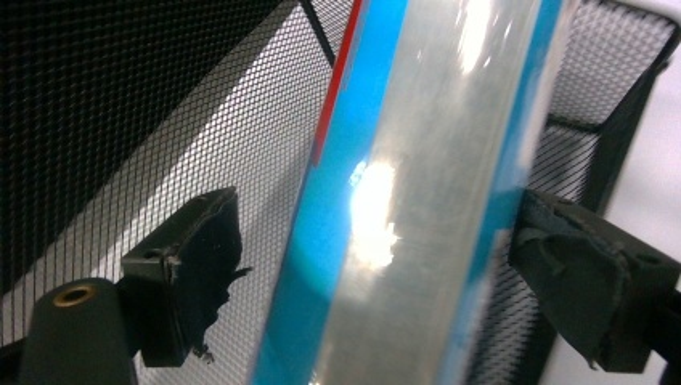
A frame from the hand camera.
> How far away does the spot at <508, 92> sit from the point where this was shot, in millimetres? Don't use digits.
seventy-one millimetres
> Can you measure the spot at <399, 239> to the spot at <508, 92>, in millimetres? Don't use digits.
thirty-eight millimetres
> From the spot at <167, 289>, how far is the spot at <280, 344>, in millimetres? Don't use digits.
twenty-five millimetres
